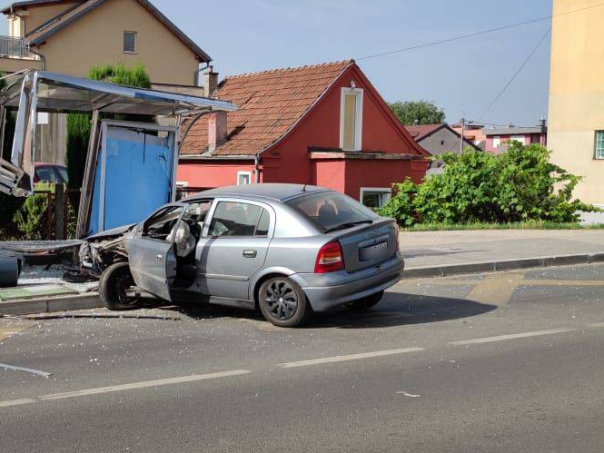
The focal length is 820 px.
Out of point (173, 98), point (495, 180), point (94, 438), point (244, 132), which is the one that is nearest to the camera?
point (94, 438)

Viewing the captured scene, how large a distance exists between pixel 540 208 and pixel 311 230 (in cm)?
1585

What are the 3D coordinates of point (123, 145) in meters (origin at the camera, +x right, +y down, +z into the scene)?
(-2.88, -1.30, 12.93)

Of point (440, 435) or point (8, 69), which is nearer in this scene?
point (440, 435)

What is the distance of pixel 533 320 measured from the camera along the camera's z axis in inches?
368

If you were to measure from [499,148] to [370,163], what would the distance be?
576 cm

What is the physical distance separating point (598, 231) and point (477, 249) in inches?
217

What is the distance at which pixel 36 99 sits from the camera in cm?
1103

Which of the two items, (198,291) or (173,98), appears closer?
(198,291)

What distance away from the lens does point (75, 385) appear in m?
6.42

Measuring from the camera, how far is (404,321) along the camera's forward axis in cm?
932

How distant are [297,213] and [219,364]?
2.46 metres

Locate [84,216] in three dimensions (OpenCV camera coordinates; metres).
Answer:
(-3.40, -0.15, 12.52)

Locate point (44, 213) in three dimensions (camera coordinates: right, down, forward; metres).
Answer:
(-4.28, -0.21, 13.19)

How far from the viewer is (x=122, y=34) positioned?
3893 centimetres

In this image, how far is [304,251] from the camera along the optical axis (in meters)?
8.85

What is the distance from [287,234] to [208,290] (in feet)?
3.95

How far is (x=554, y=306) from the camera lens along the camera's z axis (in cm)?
1031

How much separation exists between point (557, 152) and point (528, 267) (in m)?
13.0

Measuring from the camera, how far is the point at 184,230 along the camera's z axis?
9.58 metres

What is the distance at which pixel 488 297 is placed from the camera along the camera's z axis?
36.3 ft

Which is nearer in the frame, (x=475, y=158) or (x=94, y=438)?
(x=94, y=438)

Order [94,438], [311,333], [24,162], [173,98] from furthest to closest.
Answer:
[173,98] > [24,162] > [311,333] > [94,438]
